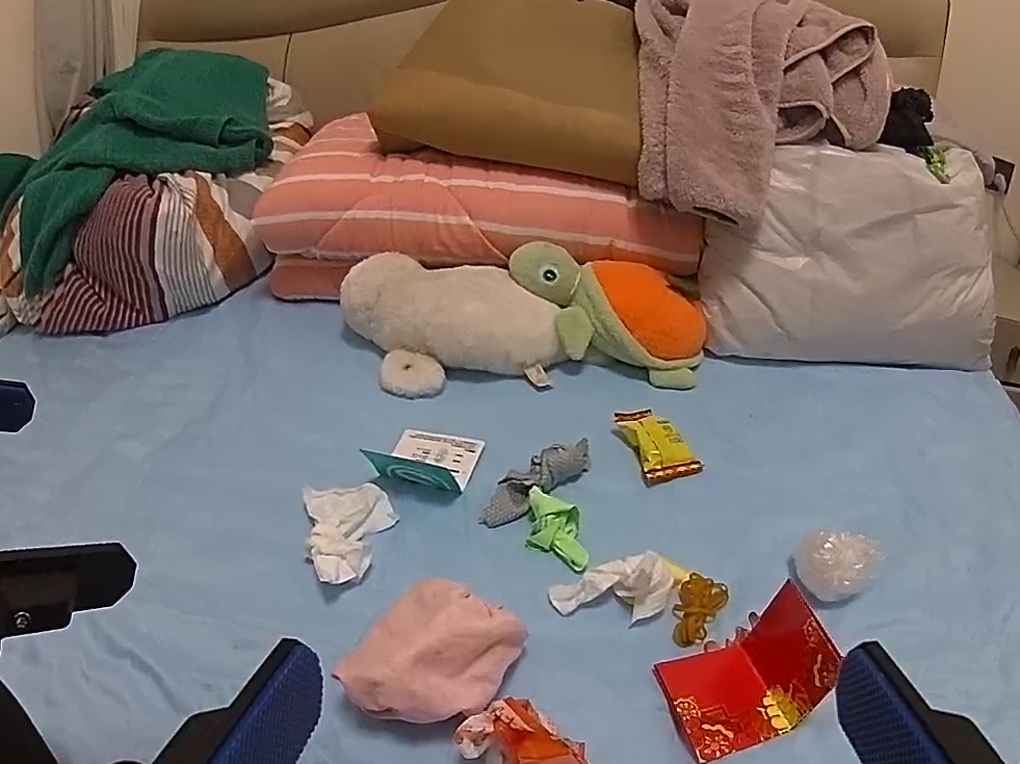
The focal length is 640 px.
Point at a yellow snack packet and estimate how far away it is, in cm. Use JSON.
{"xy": [658, 445], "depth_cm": 65.1}
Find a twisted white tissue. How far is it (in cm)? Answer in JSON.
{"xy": [617, 583], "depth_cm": 52.6}
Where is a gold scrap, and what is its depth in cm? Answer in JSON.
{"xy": [698, 608], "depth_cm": 51.9}
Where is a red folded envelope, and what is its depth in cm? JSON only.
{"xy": [746, 682], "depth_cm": 47.9}
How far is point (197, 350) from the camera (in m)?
0.77
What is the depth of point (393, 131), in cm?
74.6
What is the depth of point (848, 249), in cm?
73.2
